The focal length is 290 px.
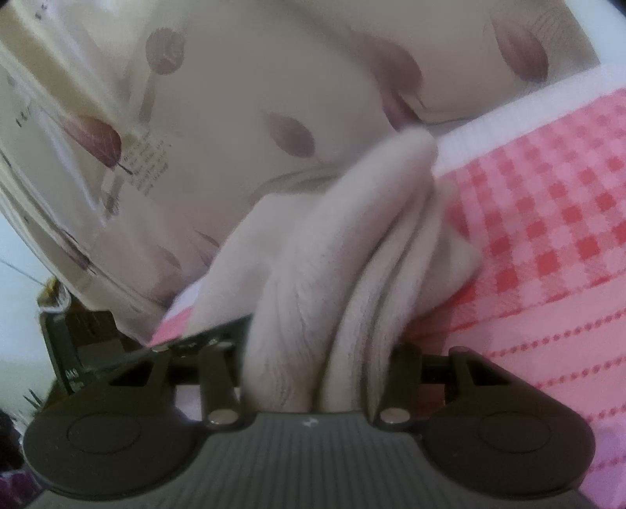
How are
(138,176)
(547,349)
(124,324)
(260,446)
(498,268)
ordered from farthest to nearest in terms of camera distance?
(124,324), (138,176), (498,268), (547,349), (260,446)

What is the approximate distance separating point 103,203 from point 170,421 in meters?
0.781

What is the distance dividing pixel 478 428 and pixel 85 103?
0.614 m

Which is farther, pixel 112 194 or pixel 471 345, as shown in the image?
pixel 112 194

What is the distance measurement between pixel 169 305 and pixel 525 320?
3.175ft

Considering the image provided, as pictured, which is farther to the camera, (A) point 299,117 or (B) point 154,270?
(B) point 154,270

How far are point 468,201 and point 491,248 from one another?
55 millimetres

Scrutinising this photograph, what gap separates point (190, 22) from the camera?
26.5 cm

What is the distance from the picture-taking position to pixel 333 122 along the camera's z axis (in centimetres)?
33.3

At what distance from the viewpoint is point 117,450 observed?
0.037m

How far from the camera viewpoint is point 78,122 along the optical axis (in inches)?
13.83

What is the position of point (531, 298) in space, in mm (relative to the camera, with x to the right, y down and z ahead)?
(105, 21, 106)

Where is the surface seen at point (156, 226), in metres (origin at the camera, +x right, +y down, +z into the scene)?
(-0.385, -0.067, 0.648)

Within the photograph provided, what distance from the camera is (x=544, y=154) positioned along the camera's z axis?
0.147m

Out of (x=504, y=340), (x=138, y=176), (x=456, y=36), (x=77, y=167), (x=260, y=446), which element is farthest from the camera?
(x=77, y=167)

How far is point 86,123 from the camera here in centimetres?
35.9

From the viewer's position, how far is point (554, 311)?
0.091 meters

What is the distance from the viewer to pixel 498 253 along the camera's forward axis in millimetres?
141

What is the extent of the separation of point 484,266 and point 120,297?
1.145 metres

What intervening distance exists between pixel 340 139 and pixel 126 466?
0.370 meters

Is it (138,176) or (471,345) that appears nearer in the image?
(471,345)

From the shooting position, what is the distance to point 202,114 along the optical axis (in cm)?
37.6

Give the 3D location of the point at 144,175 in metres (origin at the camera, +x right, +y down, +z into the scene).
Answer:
(-0.302, -0.141, 0.448)
